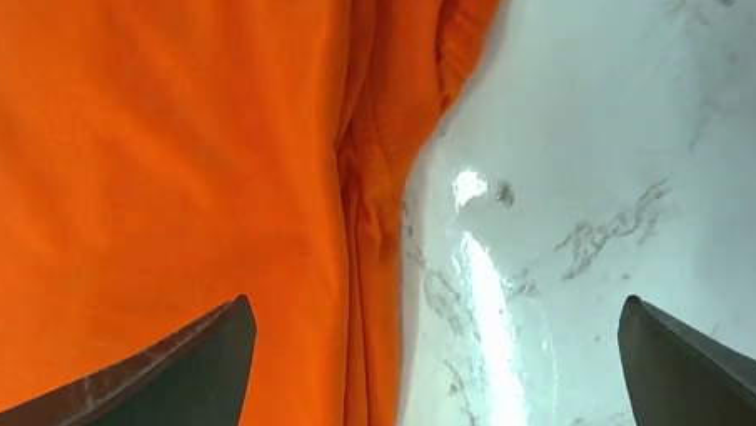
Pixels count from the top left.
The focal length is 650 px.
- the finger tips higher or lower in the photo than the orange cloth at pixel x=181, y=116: lower
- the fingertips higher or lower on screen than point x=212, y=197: lower
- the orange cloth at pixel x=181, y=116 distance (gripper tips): 11cm
